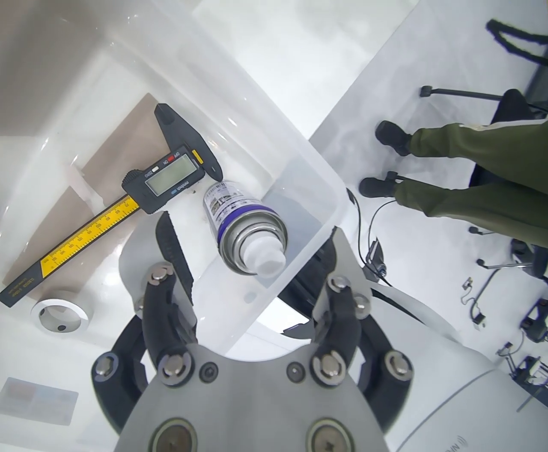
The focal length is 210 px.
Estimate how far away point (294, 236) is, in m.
0.146
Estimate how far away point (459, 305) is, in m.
2.000
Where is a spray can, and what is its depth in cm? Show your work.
Pixel: (250, 233)
Edges: (216, 239), (279, 217)
Span in the image = √((279 − 216)² + (239 − 217)²) = 67 px
Actual span ≈ 3.8 cm
Depth = focal length × actual span / span in the image = 210 × 3.8 / 67 = 11.9 cm
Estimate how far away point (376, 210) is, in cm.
122.0
